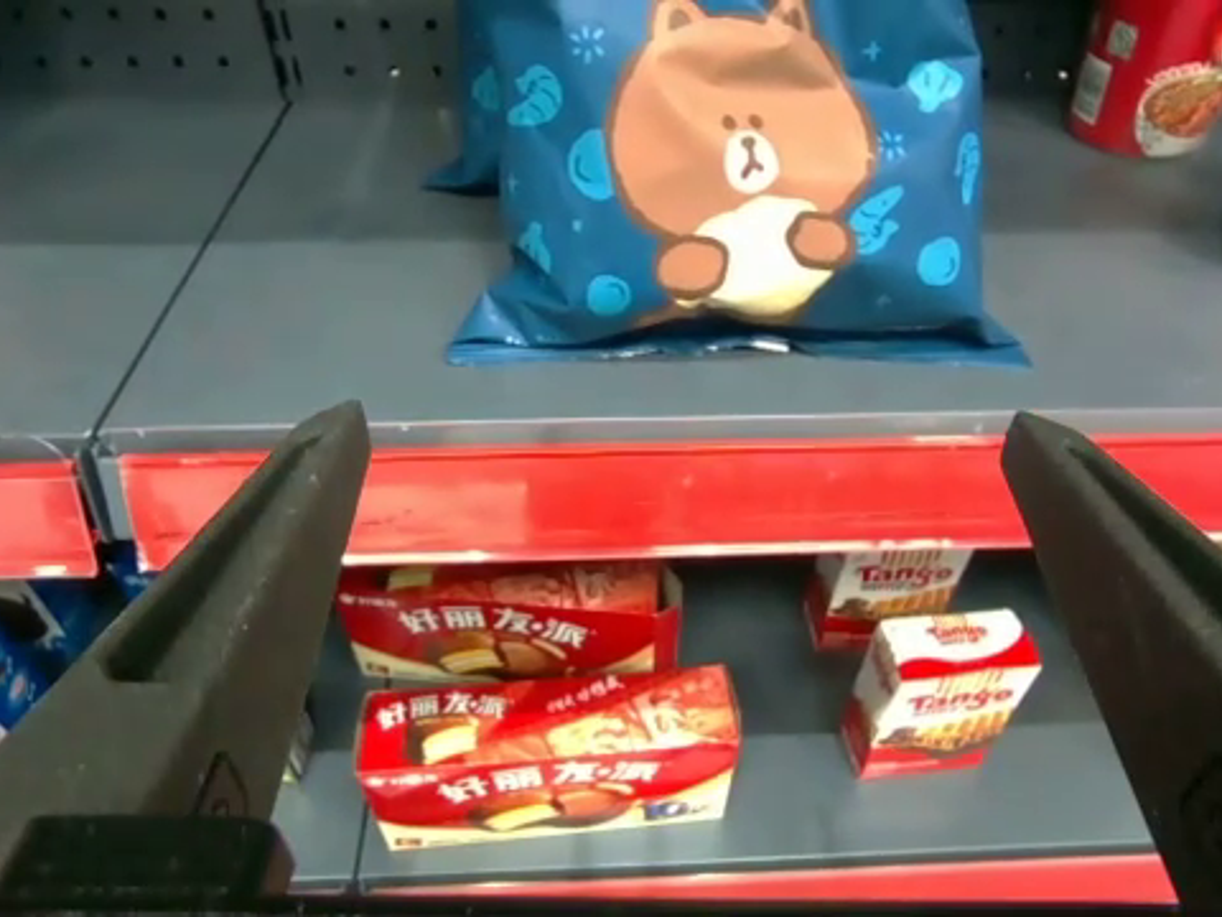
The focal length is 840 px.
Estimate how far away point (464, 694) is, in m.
0.564
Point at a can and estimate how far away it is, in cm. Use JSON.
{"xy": [1172, 54], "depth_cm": 42.0}
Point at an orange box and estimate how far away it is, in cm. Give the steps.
Pixel: (553, 755)
Edges: (357, 773), (738, 744)
Size in the image = √((738 − 357)² + (773 − 744)²) = 382 px
Real size ≈ 24.5 cm
Distance from the camera = focal length × real size ÷ size in the image = 840 × 24.5 ÷ 382 = 53.9 cm
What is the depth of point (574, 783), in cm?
55.6
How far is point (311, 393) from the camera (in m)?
0.297
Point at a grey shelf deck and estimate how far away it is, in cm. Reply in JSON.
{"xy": [11, 250], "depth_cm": 35.8}
